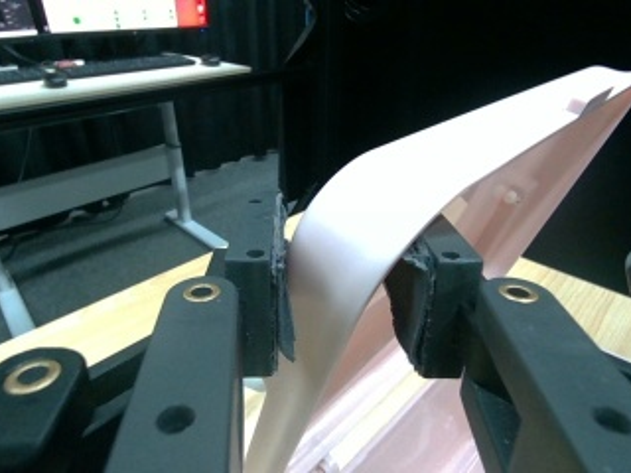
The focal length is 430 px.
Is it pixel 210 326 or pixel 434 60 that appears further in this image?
pixel 434 60

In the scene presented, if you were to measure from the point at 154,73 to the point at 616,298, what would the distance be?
1.311 metres

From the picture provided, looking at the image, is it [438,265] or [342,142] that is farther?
[342,142]

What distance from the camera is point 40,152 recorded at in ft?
5.787

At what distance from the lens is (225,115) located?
7.850 ft

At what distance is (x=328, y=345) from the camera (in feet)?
0.299

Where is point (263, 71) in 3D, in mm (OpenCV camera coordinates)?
(-166, -519, 1342)

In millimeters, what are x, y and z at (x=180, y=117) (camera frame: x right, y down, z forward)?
(-707, -623, 2210)

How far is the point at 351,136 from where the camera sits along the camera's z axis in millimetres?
1508

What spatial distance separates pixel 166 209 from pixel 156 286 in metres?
1.730

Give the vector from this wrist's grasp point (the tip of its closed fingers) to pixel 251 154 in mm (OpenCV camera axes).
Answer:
(-407, -510, 2537)

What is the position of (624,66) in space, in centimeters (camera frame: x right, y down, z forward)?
(59.6, -33.0, 84.2)

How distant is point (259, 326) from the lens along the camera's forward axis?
0.084m

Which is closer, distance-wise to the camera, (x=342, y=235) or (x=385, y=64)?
(x=342, y=235)

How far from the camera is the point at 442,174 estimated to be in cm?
9.4

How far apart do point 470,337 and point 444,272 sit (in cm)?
1.3

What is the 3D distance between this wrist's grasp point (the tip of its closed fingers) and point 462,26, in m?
1.145

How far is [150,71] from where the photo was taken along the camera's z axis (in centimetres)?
134.6

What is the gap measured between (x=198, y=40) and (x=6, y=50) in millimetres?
865

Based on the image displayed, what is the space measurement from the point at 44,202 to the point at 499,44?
5.040 feet

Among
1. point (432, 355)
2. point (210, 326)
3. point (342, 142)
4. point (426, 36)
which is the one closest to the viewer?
point (210, 326)

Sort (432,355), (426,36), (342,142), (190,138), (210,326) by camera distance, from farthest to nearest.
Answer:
(190,138)
(342,142)
(426,36)
(432,355)
(210,326)

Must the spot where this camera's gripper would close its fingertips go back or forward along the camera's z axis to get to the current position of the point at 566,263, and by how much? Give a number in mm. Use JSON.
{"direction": "forward", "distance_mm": 925}

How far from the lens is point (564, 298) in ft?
1.664

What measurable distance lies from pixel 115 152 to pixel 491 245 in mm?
2076

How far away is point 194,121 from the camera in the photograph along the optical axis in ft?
7.461

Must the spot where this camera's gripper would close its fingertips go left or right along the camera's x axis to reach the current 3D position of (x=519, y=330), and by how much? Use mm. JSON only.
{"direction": "right", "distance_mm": 25}
